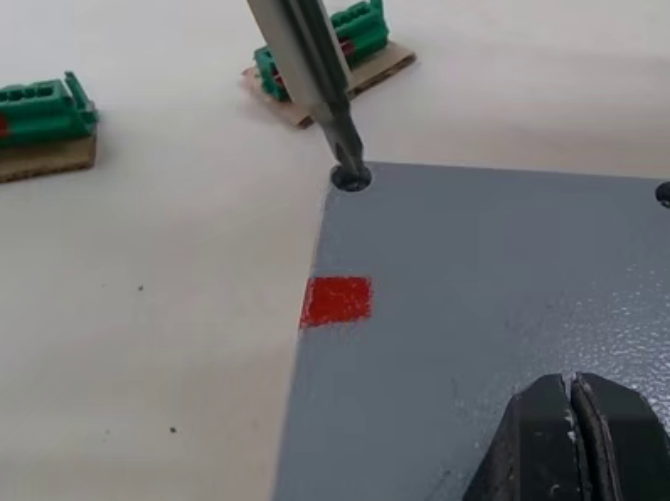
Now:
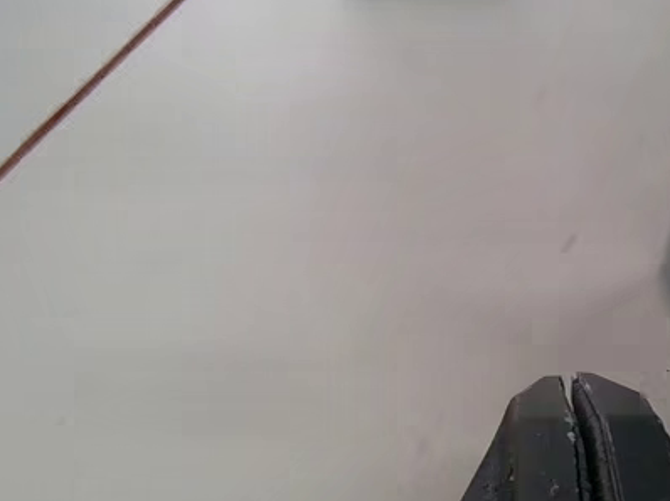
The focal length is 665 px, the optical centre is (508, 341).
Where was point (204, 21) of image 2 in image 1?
out of view
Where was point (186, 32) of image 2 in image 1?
out of view
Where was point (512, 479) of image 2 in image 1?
on the gripper
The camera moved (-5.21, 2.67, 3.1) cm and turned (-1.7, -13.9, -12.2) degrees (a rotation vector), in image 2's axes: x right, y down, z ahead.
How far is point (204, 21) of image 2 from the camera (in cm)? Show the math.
Same point in image 1: out of view, so can't triangulate
Estimated depth ≈ 18.3 cm
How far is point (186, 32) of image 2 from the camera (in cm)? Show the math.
Same point in image 1: out of view, so can't triangulate
Estimated depth ≈ 18.0 cm
